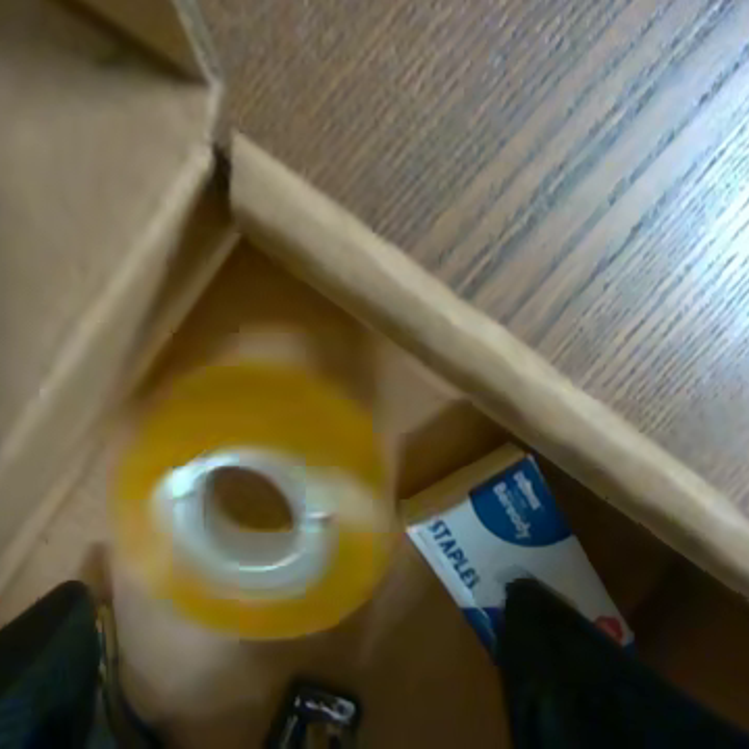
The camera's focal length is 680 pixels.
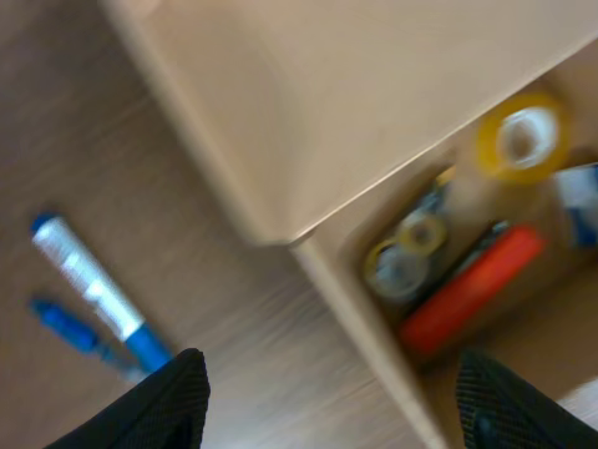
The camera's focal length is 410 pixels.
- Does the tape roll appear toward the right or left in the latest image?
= right
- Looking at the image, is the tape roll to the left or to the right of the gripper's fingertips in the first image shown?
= left
